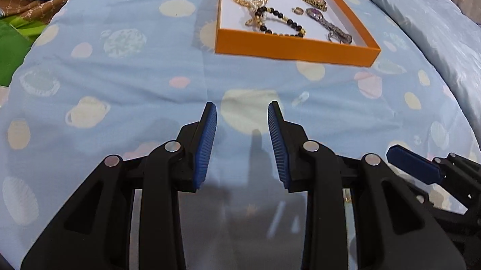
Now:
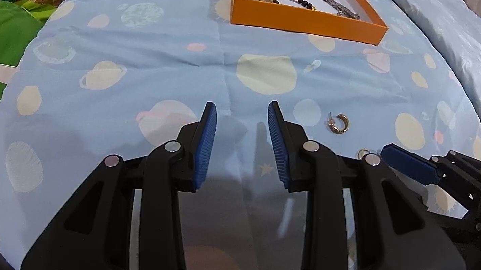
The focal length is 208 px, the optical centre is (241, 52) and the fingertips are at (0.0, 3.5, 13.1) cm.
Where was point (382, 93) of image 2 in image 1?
[374, 121]
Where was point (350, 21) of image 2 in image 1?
[342, 46]
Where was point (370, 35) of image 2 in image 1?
[362, 58]
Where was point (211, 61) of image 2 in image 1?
[194, 98]
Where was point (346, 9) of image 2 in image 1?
[337, 29]
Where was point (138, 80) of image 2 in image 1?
[121, 118]
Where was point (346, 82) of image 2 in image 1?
[336, 113]
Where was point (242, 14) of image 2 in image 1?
[227, 44]
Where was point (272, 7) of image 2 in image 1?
[259, 36]
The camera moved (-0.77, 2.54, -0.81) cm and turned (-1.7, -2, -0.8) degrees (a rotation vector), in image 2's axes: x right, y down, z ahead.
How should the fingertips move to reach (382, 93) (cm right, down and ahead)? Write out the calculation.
Match in image 1: (374, 121)
Lens distortion: too large to triangulate
Depth ≈ 18.3 cm
Right of the camera ≈ 15.3 cm
Down from the camera ≈ 4.3 cm
Offset = (right, down, depth) - fingertips = (15.3, 4.3, 18.3) - (0.0, 3.5, 13.1) = (15.3, 0.8, 5.2) cm
Between the fingers? no
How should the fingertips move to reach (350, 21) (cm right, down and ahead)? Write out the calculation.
Match in image 1: (342, 46)
Lens distortion: too large to triangulate
Depth ≈ 22.0 cm
Right of the camera ≈ 13.0 cm
Down from the camera ≈ -3.7 cm
Offset = (right, down, depth) - fingertips = (13.0, -3.7, 22.0) - (0.0, 3.5, 13.1) = (13.0, -7.2, 8.9) cm
Between the fingers? no
